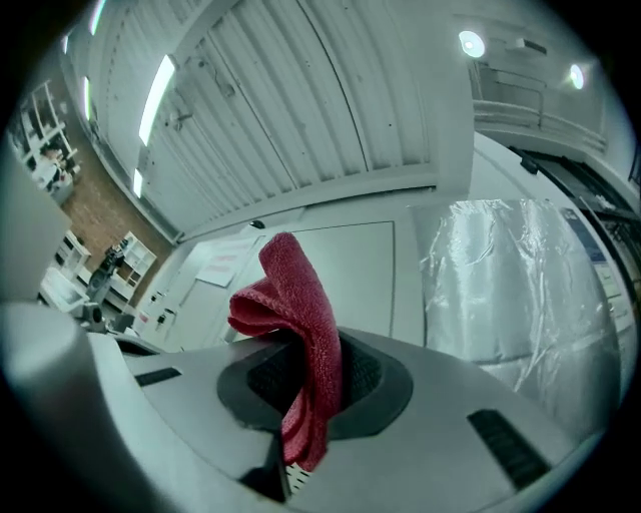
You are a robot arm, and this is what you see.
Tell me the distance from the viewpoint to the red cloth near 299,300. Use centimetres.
Maybe 7.6 cm.

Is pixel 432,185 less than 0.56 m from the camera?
no

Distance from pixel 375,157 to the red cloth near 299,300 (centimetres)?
Close to 131.0 cm.

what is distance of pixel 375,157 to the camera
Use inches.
Somewhere near 40.8 in.

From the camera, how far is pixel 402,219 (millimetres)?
It's roughly 216 mm from the lens.

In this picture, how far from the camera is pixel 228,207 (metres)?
I'd estimate 2.086 m.

